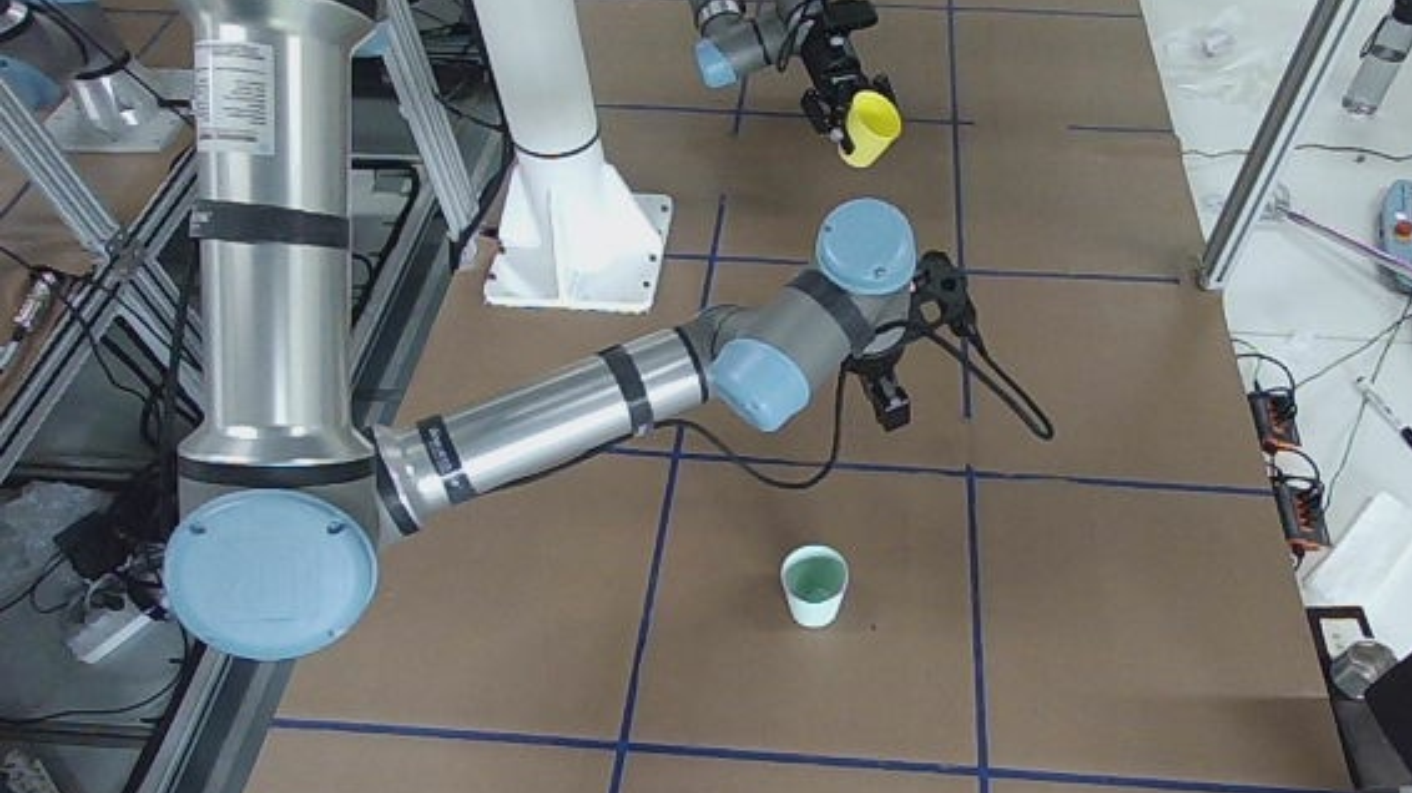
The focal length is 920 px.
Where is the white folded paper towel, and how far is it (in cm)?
(1385, 537), 128.1 cm
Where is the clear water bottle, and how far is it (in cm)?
(1383, 51), 182.5 cm
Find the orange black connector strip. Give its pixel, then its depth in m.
(1303, 504), 1.284 m
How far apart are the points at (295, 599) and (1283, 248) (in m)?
1.671
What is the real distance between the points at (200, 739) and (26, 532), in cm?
63.6
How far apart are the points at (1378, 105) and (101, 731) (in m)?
2.815
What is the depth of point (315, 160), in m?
0.562
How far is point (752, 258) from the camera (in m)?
1.479
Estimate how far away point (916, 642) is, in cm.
109.4
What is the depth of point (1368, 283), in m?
1.603
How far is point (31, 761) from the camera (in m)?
1.667
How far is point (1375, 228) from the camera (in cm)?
166.1
